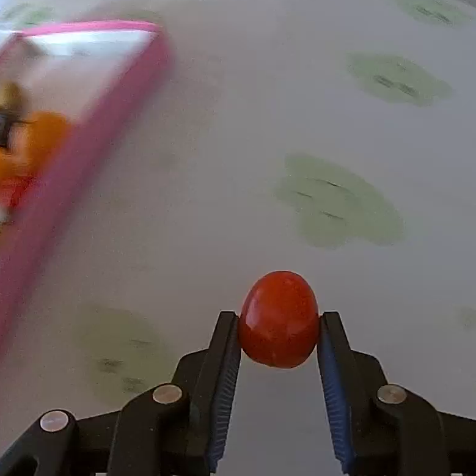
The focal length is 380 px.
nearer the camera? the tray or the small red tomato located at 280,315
The small red tomato

